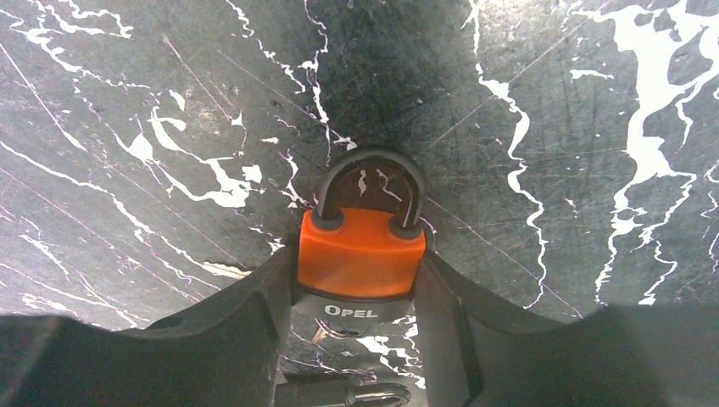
| the thin key blade located at 318,336 depth estimate | 8.2 inches |
| distance from camera to the spot at 361,86 | 3.8 inches |
| the spot at 661,151 camera depth | 4.4 inches |
| d(the spot at 36,159, the thin key blade located at 318,336) | 5.9 inches |
| the spot at 487,273 depth estimate | 6.4 inches |
| the spot at 285,329 z distance from camera | 4.7 inches |
| the spot at 368,21 z-depth | 3.4 inches |
